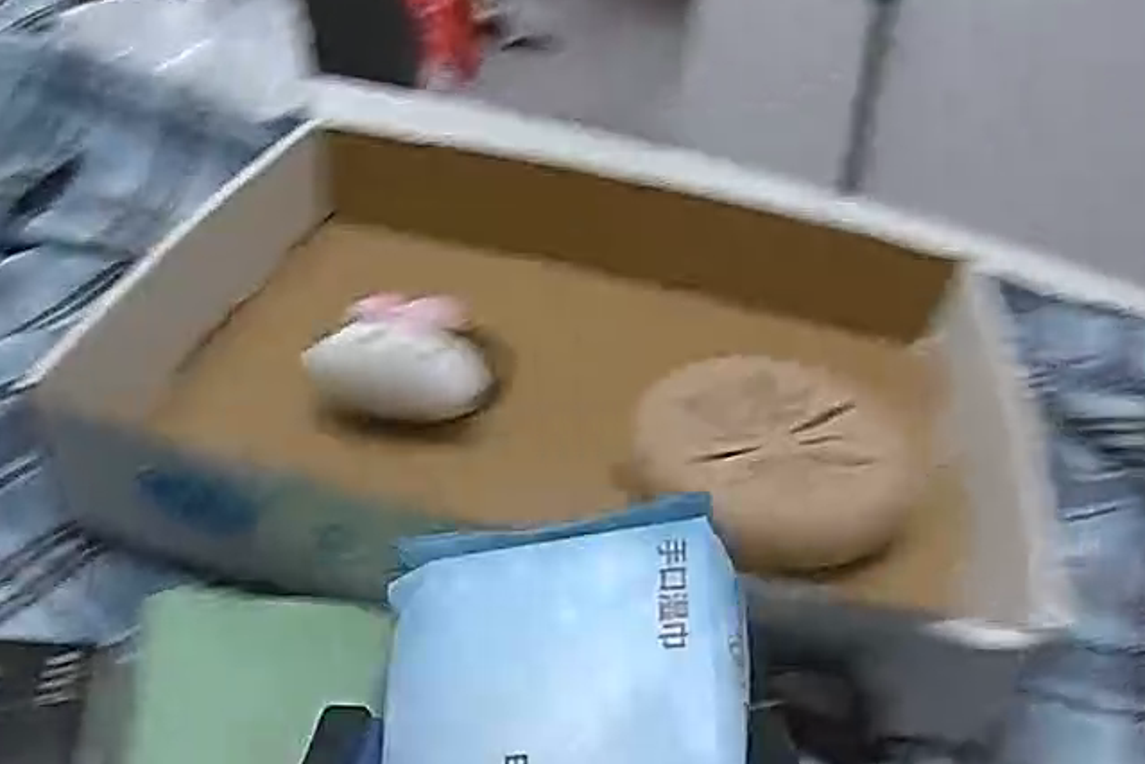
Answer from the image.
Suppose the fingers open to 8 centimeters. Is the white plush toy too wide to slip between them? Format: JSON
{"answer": false}

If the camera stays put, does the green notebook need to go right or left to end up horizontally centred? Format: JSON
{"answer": "right"}

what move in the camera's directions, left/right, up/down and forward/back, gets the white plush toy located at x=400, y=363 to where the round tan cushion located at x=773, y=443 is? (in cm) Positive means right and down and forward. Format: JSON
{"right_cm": 10.2, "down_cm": 2.2, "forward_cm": 0.3}

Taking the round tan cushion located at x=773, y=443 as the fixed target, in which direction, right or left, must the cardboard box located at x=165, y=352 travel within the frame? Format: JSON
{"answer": "right"}

